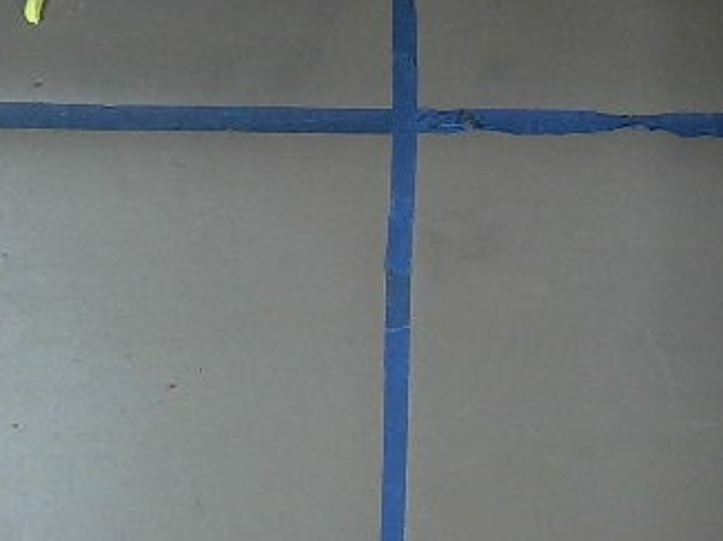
I'd like the distance from the camera to the surface at (154, 151). Report lengths in meters.
Answer: 0.420 metres, roughly.
Give me the direct distance from the surface at (154, 151) to the surface at (260, 515). Report lengths in meters.
Answer: approx 0.159 metres
Depth of the surface at (185, 213) from the viewer, in meters?
Answer: That's 0.423 metres.
Estimate how far from the lens the surface at (260, 515) is. Report lengths in meters.
Answer: Somewhere near 0.433 metres.
So how far away from us is the surface at (256, 278) in this picture, in meters?
Answer: Maybe 0.426 metres.
Estimate the distance between the camera and the surface at (167, 293). Report lengths in meters.
Answer: Approximately 0.425 metres.
The surface at (289, 422): more than 0.3 metres from the lens or not?
Answer: Yes
